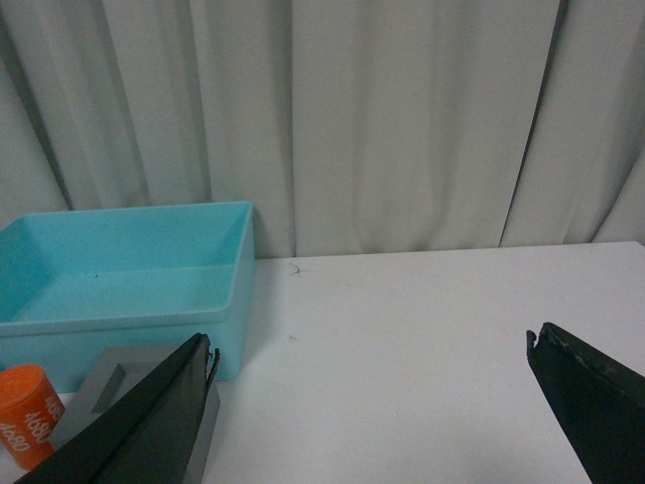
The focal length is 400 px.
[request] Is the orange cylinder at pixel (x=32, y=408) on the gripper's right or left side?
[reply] left
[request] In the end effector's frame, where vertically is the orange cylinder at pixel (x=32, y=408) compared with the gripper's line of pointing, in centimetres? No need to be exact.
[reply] 20 down
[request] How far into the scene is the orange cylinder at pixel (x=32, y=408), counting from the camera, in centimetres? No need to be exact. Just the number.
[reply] 31
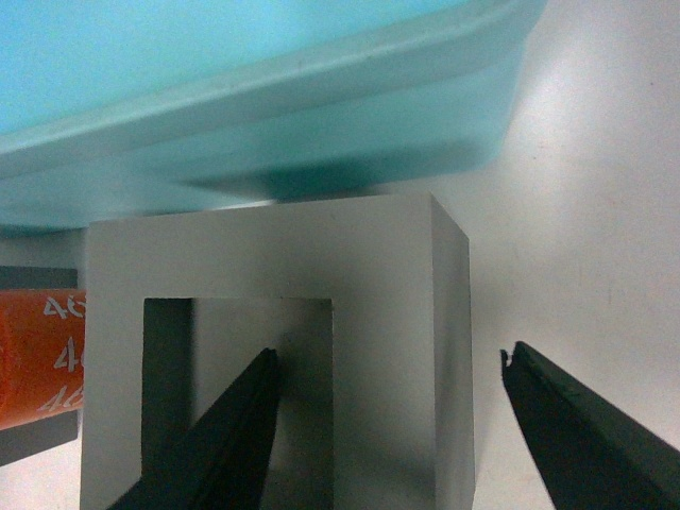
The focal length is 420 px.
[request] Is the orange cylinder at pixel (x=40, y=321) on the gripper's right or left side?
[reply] left
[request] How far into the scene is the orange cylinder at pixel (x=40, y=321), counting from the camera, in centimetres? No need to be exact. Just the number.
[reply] 14
